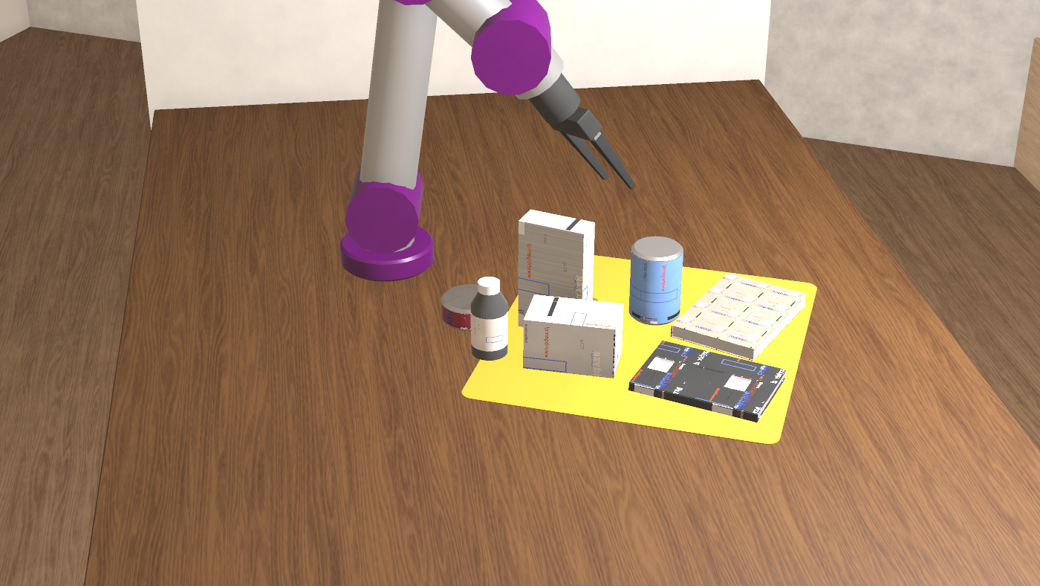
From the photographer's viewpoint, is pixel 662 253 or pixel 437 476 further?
pixel 662 253

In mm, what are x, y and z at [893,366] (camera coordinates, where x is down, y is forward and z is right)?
(101, 2220, 515)

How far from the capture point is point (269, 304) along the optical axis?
236.9 cm

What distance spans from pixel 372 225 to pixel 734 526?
0.782m

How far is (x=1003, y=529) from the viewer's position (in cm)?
189.5

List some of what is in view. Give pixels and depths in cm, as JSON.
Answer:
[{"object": "can", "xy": [655, 280], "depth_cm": 227.5}, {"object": "book", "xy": [739, 316], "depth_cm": 230.0}]

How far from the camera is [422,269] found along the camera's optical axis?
2.449 m

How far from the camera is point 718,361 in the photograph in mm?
2201

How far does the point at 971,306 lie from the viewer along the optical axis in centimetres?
386.1

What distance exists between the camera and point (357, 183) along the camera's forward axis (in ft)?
7.945

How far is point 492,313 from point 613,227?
18.29 inches

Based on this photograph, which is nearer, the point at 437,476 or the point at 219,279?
the point at 437,476

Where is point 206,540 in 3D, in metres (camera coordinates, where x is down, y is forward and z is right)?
(0.287, 1.873, -0.364)

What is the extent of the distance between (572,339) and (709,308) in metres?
0.255

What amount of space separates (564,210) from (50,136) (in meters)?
2.584

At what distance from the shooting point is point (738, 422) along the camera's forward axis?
2.091m

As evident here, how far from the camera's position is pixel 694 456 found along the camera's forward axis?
202.5 centimetres
